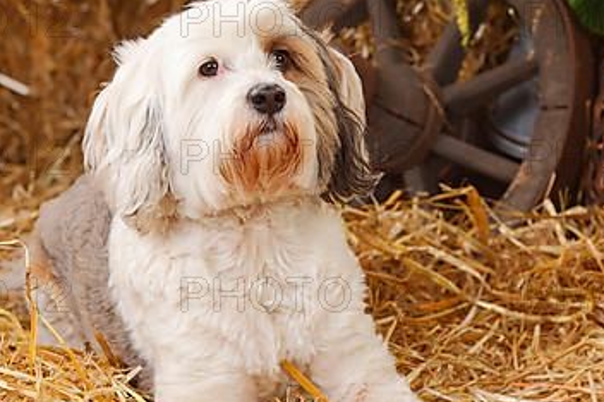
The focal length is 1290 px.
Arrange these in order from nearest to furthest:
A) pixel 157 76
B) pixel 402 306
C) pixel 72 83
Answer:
1. pixel 157 76
2. pixel 402 306
3. pixel 72 83

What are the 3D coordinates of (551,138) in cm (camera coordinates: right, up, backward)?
(72, 18, -367)

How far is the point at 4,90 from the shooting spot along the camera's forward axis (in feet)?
16.3

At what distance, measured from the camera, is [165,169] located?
2639mm

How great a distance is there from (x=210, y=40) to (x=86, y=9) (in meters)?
2.33

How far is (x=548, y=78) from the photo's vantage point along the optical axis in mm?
3693

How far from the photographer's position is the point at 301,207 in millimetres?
2756

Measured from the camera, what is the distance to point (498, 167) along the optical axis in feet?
12.6

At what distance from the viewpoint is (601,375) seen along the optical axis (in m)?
2.90

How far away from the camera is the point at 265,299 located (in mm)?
2691

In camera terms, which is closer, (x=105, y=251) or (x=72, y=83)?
(x=105, y=251)

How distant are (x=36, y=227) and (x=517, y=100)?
1546 mm

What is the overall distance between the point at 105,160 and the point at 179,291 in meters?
0.32

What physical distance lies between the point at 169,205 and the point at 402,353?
74 centimetres

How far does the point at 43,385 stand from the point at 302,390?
0.55 meters

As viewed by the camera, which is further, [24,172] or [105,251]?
[24,172]

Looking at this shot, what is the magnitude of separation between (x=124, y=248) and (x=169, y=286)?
0.20 metres

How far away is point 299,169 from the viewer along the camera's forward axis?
259 centimetres

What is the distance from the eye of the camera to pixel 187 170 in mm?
2594

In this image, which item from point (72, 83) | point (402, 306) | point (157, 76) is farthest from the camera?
point (72, 83)

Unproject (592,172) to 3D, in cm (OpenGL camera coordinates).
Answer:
(84, 8, -371)

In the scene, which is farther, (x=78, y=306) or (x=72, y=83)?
(x=72, y=83)

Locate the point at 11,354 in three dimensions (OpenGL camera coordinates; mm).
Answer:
(-683, -361, -3055)
